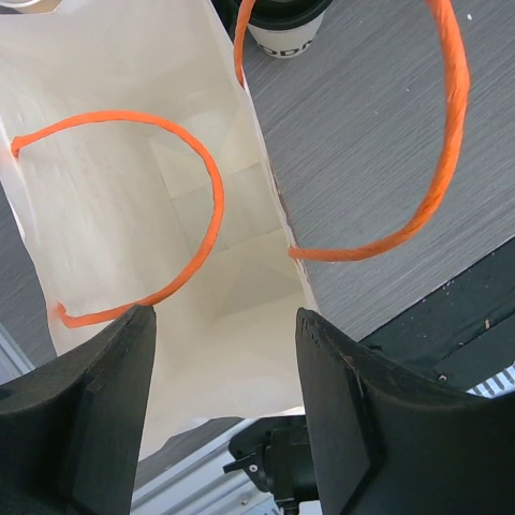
Question: Which side would I find the paper bag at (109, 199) on relative to my fingers, left or right?
[A] right [B] left
Answer: [B] left

Question: What lateral offset do the fingertips have to make up to be aligned with the cup at (283, 26)?
[A] right 42 mm [B] left 42 mm
Answer: [A] right 42 mm

Question: How far ahead of the fingertips is the paper bag, measured along the gripper's pointing direction?
[A] 247 mm [B] 475 mm [C] 129 mm
Answer: [C] 129 mm

Question: Would the cup at (283, 26) remain out ahead of the end effector after it moves 100 mm forward?
[A] Yes [B] No
Answer: [A] Yes

